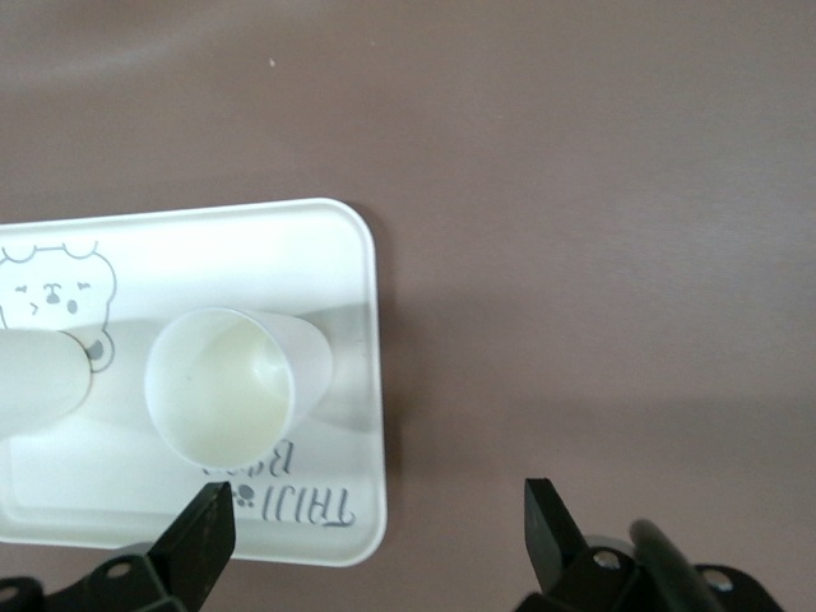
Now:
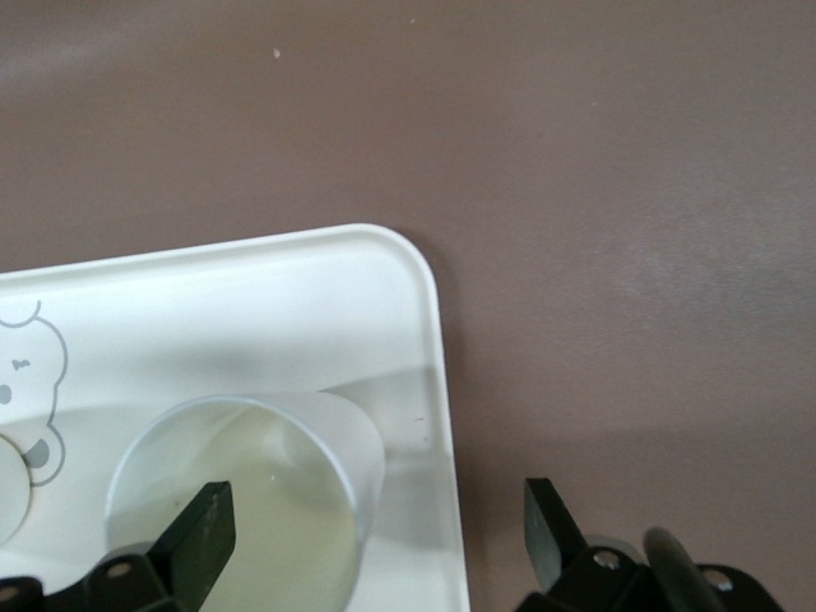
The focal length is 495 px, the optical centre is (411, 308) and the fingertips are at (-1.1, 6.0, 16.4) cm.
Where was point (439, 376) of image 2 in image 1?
[373, 310]
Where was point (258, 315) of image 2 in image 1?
[251, 259]
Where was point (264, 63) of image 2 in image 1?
[262, 69]
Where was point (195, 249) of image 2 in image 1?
[208, 209]
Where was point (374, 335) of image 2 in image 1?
[331, 279]
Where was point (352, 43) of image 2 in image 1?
[328, 59]
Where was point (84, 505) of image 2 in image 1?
[128, 387]
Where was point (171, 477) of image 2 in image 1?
[186, 360]
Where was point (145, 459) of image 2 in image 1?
[168, 351]
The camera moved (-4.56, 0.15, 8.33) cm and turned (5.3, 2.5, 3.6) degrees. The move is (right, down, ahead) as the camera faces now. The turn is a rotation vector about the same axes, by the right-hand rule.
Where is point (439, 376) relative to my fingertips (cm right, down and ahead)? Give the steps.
In image 1: (373, 310)
Lens distortion: small
With the camera's turn undone = (373, 310) rotated by (-5.3, -2.5, -3.6) degrees = (353, 359)
Shift in x = 353 − 439 = -86 px
Pixels from centre = 353 − 411 = -58 px
Depth = (focal length × move right − pixels from centre × move ahead) ÷ shift = (495 × (-4.56) − (-58) × 8.33) ÷ (-86) = (-2257.2 − (-483.14)) ÷ (-86) = -1774.06 ÷ (-86) = 20.6 cm
Right of the camera = (x − centre x) × depth ÷ focal length = (439 − 411) × 20.6 ÷ 495 = 1.2 cm
Down from the camera = (y − centre y) × depth ÷ focal length = (376 − 308) × 20.6 ÷ 495 = 2.8 cm
From the fingertips = (right, down, depth) − fingertips = (1.2, 2.8, 20.6) − (-1.1, 6.0, 16.4) = (2.3, -3.2, 4.2) cm
Between the fingers? no
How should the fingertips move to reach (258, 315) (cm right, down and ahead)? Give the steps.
In image 1: (251, 259)
Lens distortion: small
With the camera's turn undone = (251, 259) rotated by (-5.3, -2.5, -3.6) degrees = (226, 315)
Shift in x = 226 − 258 = -32 px
Pixels from centre = 226 − 411 = -185 px
Depth = (focal length × move right − pixels from centre × move ahead) ÷ shift = (495 × (-4.56) − (-185) × 8.33) ÷ (-32) = (-2257.2 − (-1541.05)) ÷ (-32) = -716.15 ÷ (-32) = 22.4 cm
Right of the camera = (x − centre x) × depth ÷ focal length = (258 − 411) × 22.4 ÷ 495 = -6.9 cm
Down from the camera = (y − centre y) × depth ÷ focal length = (315 − 308) × 22.4 ÷ 495 = 0.3 cm
From the fingertips = (right, down, depth) − fingertips = (-6.9, 0.3, 22.4) − (-1.1, 6.0, 16.4) = (-5.8, -5.7, 6.0) cm
Between the fingers? no
